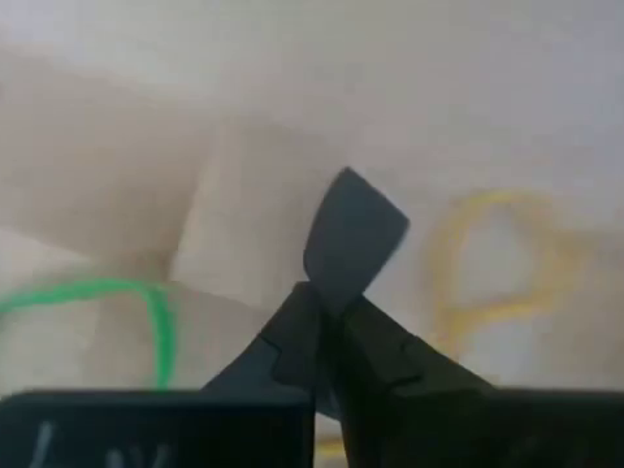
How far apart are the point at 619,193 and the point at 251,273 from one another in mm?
116

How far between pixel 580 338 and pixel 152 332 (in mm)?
137

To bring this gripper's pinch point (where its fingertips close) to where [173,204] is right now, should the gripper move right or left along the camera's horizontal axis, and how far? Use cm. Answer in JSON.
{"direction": "left", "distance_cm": 4.2}

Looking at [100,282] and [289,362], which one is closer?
[289,362]

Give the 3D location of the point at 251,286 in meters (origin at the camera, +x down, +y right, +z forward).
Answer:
(0.016, -0.018, 0.125)

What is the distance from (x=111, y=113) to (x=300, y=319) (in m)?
0.08

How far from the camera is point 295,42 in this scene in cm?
11.5

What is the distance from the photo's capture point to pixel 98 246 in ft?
0.38

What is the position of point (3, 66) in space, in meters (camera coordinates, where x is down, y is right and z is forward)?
(-0.045, -0.082, 0.105)

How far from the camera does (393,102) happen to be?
0.12m

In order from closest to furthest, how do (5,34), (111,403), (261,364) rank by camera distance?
(111,403) → (261,364) → (5,34)

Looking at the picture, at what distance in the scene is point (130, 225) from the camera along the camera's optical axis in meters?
0.12

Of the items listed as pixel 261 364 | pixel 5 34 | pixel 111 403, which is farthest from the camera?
pixel 5 34

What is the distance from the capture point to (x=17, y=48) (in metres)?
0.10

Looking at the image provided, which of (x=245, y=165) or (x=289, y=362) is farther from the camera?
(x=245, y=165)

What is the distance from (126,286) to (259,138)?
58 millimetres

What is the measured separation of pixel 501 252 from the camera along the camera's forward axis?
134 millimetres

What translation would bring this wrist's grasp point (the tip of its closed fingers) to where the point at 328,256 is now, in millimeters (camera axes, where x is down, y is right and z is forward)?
(-12, 2, 13)

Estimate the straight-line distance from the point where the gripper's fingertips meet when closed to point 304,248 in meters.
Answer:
0.02

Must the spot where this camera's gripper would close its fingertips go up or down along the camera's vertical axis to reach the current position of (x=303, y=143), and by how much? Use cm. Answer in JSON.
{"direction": "up", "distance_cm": 4.4}

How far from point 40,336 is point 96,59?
0.08m

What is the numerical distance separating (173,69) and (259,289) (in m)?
0.07

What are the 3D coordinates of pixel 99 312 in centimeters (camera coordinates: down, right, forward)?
(2.3, -6.3, 11.9)

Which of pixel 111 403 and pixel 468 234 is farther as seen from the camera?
pixel 468 234

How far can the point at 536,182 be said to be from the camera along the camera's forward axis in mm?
132

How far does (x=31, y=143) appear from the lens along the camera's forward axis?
0.11 metres

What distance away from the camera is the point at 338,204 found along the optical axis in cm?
12.4
